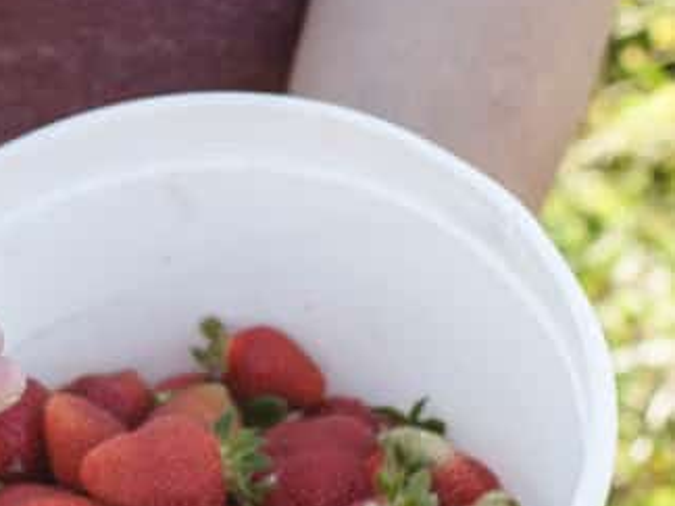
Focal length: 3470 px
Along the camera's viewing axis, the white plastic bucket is 1013 mm out.
